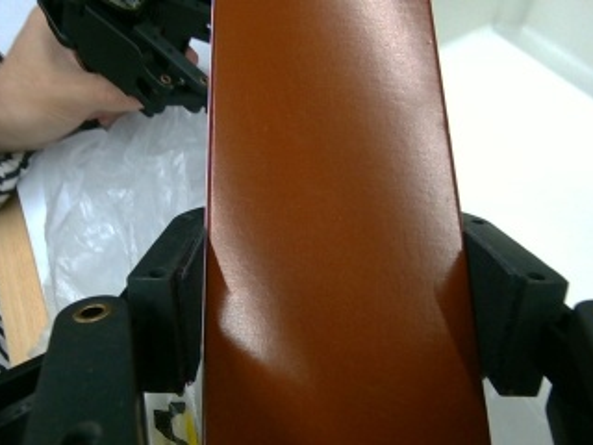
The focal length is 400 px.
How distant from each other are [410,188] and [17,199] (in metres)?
0.288

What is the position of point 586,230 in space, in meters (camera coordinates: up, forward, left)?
(-0.005, 0.222, -0.160)

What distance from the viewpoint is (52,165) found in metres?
0.257

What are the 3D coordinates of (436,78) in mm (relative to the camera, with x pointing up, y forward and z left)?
(35, 97, -34)

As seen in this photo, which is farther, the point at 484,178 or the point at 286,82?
the point at 484,178

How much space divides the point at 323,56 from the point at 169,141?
17.9 centimetres

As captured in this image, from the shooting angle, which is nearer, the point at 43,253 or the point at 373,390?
the point at 373,390

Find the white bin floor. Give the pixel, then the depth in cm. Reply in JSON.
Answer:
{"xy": [584, 195], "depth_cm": 23.4}

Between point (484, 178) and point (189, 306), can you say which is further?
point (484, 178)

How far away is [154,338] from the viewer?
0.072m

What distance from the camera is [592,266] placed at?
8.34 inches

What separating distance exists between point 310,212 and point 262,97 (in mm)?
30

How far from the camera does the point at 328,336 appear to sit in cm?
8.2

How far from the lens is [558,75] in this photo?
0.287m

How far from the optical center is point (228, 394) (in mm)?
79

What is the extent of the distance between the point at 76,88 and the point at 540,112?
0.288m

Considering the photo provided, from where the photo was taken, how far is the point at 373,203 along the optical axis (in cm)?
8.9

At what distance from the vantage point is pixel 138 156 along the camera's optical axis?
0.248 m

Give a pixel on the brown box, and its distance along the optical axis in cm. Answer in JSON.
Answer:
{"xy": [336, 214], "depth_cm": 8.8}
